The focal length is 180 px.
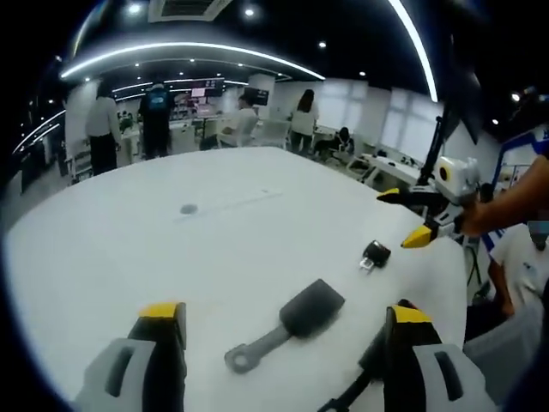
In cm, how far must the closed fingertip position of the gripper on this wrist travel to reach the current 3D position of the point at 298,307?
9.3

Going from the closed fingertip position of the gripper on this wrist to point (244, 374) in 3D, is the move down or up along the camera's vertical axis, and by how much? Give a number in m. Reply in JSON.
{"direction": "down", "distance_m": 0.102}

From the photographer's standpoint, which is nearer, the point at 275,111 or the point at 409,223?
the point at 409,223

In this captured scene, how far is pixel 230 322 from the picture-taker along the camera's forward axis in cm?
19.0

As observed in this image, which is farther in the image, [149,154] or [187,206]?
[149,154]

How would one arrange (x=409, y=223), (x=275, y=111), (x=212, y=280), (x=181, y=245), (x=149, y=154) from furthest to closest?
1. (x=275, y=111)
2. (x=149, y=154)
3. (x=409, y=223)
4. (x=181, y=245)
5. (x=212, y=280)

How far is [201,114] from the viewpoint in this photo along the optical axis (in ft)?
9.937

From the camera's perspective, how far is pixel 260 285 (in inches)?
9.73

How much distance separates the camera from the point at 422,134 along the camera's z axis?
3.073 metres

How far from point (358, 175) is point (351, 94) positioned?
10.928 feet

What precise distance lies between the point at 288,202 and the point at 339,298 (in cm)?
31.5

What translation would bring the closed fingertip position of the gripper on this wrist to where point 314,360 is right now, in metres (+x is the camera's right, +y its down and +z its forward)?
(0.032, 0.100, 0.046)

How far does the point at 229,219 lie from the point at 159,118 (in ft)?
8.719

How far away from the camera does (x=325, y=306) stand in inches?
7.90

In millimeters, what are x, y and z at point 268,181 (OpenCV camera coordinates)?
(-52, -135, 594)

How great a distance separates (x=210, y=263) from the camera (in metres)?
0.263

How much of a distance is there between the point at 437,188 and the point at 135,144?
3.440 metres

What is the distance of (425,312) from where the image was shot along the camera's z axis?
0.221 m

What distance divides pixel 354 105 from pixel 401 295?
5.455 m

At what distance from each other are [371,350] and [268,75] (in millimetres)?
7077

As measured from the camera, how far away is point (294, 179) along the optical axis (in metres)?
0.649

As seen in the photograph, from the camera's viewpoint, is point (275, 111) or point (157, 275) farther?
point (275, 111)

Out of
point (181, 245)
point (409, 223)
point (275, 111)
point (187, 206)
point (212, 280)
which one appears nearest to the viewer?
point (212, 280)

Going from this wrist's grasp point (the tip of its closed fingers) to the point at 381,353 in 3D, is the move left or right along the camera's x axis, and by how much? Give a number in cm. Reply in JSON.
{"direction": "right", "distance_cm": 11.0}

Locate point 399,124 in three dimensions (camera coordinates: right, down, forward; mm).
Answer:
(2947, -2476, 3443)

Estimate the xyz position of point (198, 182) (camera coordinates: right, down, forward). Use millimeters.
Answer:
(-265, -124, 513)

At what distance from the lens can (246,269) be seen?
0.878 feet
